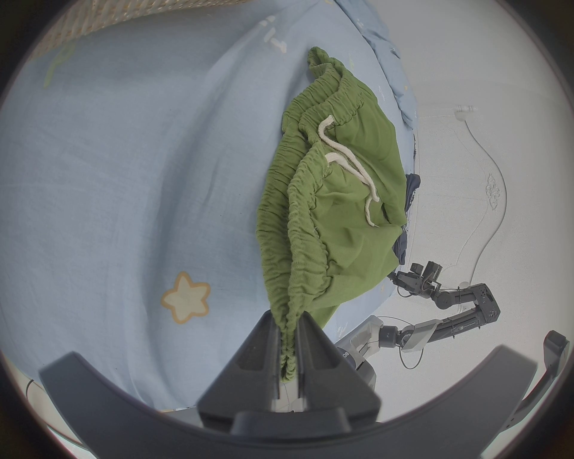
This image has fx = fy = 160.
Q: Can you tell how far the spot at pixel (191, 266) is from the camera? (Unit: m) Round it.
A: 0.09 meters
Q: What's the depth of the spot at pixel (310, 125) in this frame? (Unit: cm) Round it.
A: 12 centimeters
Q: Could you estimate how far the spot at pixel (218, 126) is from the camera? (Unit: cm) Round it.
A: 8 centimeters
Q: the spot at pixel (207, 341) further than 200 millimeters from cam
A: No
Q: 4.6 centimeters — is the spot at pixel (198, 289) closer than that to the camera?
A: No
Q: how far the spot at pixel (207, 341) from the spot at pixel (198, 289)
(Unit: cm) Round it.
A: 5 centimeters
